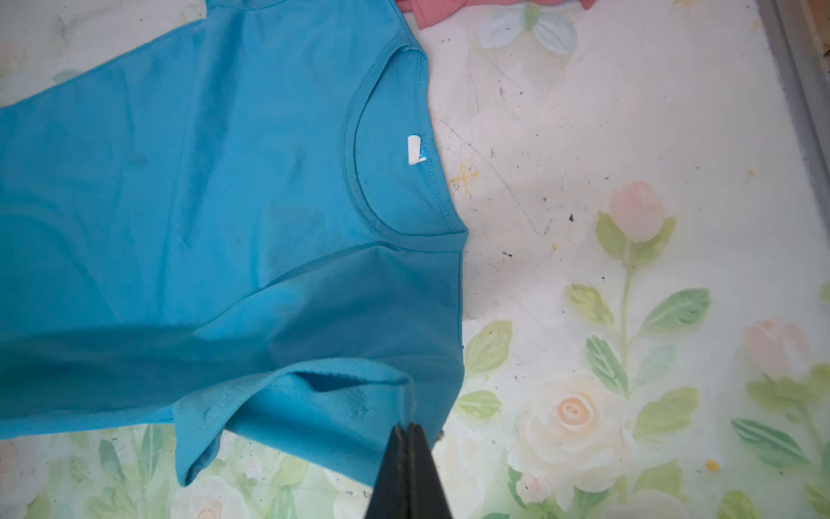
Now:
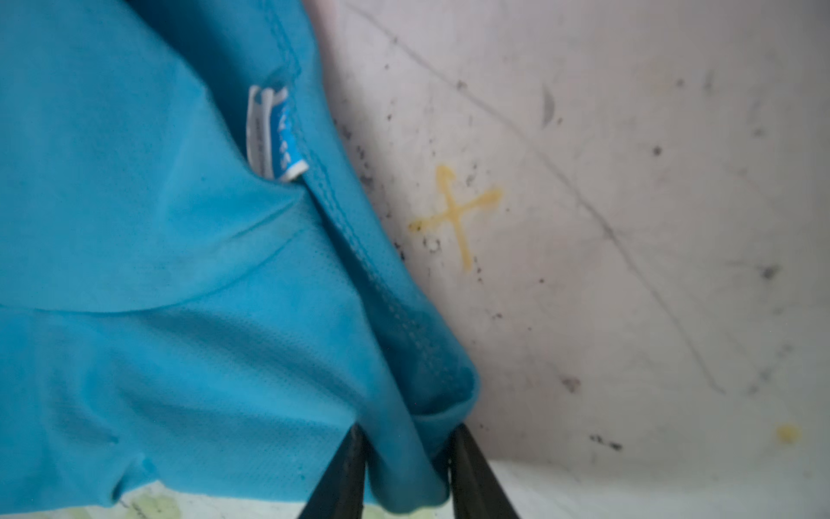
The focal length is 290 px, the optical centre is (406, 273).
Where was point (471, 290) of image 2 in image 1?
[467, 201]
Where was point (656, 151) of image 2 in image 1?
[518, 167]
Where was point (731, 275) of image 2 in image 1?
[536, 199]
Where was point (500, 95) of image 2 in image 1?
[480, 148]
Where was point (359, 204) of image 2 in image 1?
[437, 168]
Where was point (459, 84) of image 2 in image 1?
[469, 144]
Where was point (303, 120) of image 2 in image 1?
[424, 143]
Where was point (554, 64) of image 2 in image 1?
[493, 143]
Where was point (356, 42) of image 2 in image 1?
[441, 128]
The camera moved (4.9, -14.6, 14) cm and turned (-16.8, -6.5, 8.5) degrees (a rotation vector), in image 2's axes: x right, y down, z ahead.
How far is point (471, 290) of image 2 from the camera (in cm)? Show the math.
Same point in image 1: (467, 201)
Lens distortion: small
With the camera's turn undone = (467, 201) rotated by (16.8, 6.5, -8.5) degrees = (493, 84)
Shift in y = 84 - 290 = -206 px
Pixels from centre = 84 - 273 = -189 px
Depth = (focal length * move down - pixels from centre * move ahead) / shift = (290 * (-14.6) - (-189) * 14) / (-206) = (-4234 - (-2646)) / (-206) = -1588 / (-206) = 7.7 cm
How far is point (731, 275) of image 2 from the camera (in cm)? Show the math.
Same point in image 1: (536, 199)
Lens distortion: small
With the camera's turn undone = (536, 199) rotated by (16.8, 6.5, -8.5) degrees = (579, 63)
Shift in y = 63 - 275 = -212 px
Pixels from centre = 63 - 273 = -210 px
Depth = (focal length * move down - pixels from centre * move ahead) / shift = (290 * (-14.6) - (-210) * 14) / (-212) = (-4234 - (-2940)) / (-212) = -1294 / (-212) = 6.1 cm
